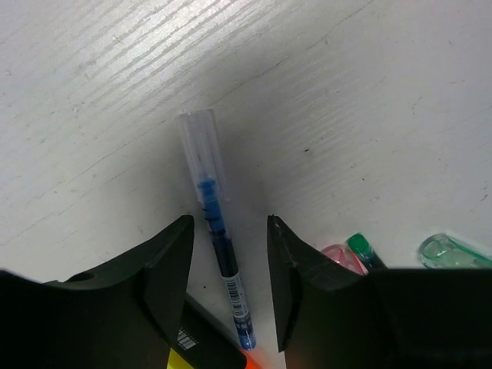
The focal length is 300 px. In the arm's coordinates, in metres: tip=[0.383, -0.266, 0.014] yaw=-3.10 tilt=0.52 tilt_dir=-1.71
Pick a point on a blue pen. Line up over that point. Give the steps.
Blue pen: at (217, 238)
Spot straight below the gripper: (229, 218)
Gap right in the picture: about -0.006 m
Gap up in the picture: about -0.009 m
Picture right, in the arm's axes = (cos(yaw), sin(yaw)) = (cos(-3.10), sin(-3.10)) = (-0.999, -0.042)
Picture up, in the arm's axes = (-sin(yaw), cos(yaw)) = (0.042, -0.999)
Move = gap right * picture right + gap up * picture up = -0.006 * (-0.999, -0.042) + (-0.009) * (0.042, -0.999) = (0.006, 0.009) m
New position = tip + move = (0.383, -0.266) + (0.006, 0.009) = (0.389, -0.257) m
Length of the move = sqrt(0.006^2 + 0.009^2) = 0.011 m
Lined up already (within 0.02 m)? 0.011 < 0.02, so yes
